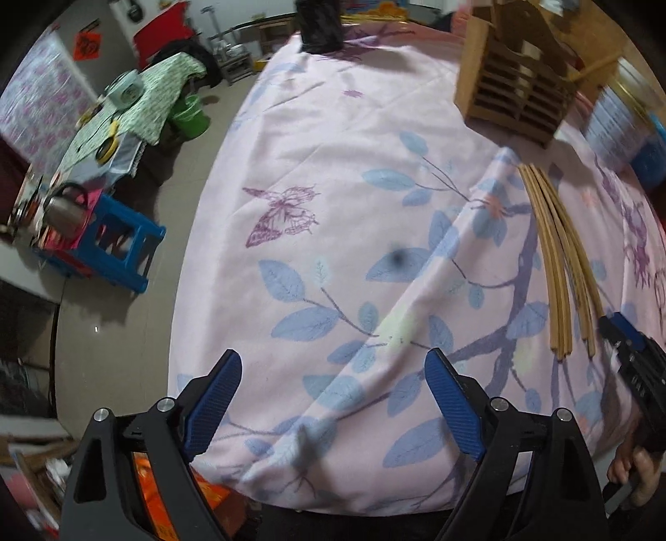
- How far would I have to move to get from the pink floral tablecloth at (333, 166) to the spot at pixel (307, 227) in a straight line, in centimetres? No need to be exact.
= 7
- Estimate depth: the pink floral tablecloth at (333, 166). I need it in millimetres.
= 223
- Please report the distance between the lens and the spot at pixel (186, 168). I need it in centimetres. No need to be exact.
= 125
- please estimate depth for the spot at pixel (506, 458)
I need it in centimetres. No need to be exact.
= 5
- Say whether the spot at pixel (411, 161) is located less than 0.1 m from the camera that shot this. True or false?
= False
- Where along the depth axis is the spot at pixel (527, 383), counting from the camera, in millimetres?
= 153
